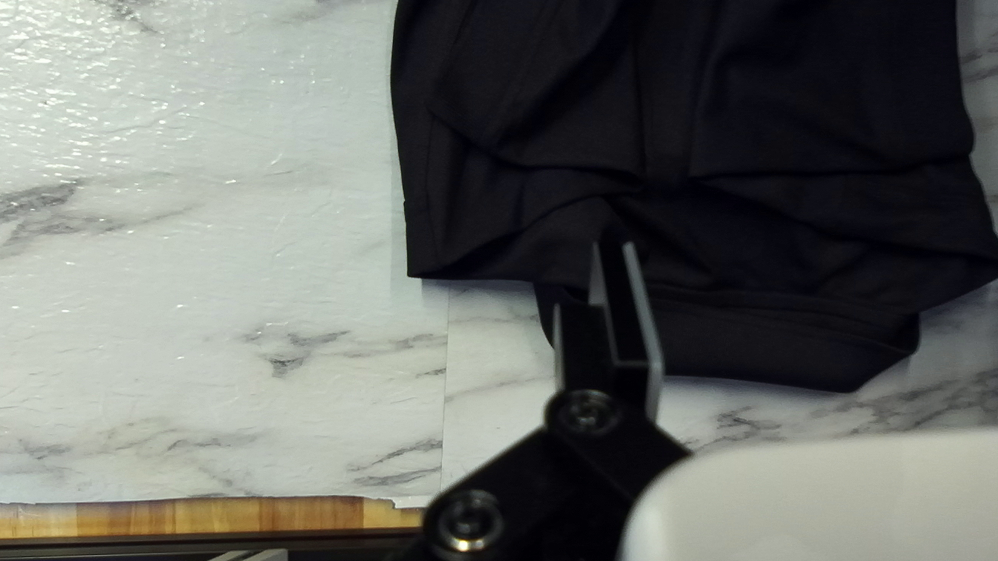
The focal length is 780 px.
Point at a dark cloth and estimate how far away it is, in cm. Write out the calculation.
Position in the image: (678, 36)
Edge pixels: (396, 122), (970, 122)
Size in the image = 970 - 396 = 574 px
Real size ≈ 27.8 cm
Depth = focal length × real size / size in the image = 780 × 27.8 / 574 = 37.8 cm
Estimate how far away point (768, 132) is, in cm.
37.3
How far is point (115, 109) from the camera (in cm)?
35.1
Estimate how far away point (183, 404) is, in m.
0.372
